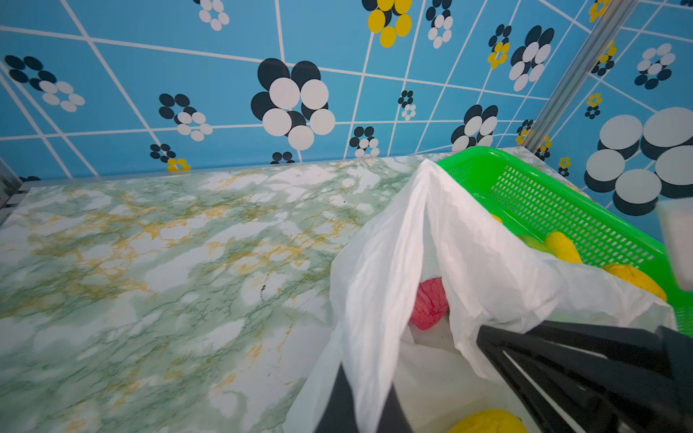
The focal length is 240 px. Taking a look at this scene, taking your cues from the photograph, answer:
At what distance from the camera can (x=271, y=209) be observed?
16.46 inches

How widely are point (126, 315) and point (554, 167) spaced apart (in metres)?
0.99

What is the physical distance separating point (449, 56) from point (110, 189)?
2.193 feet

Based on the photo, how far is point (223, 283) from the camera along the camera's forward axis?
318 millimetres

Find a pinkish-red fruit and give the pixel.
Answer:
[430,304]

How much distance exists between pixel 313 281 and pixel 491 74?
0.60 m

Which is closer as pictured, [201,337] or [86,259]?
[201,337]

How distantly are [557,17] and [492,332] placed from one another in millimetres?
700

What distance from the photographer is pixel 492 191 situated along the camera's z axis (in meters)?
0.51

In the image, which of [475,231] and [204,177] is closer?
[475,231]

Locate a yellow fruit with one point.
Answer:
(488, 423)

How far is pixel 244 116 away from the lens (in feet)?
1.50

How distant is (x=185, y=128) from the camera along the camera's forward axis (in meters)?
0.44

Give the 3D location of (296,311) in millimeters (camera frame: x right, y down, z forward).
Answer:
(-83, 132, 308)

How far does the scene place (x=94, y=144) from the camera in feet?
1.33

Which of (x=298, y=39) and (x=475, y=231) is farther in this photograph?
(x=298, y=39)

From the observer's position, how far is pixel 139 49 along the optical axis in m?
0.35

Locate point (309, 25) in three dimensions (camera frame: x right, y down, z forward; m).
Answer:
(-0.087, -0.273, 0.403)

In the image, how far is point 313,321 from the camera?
303 mm
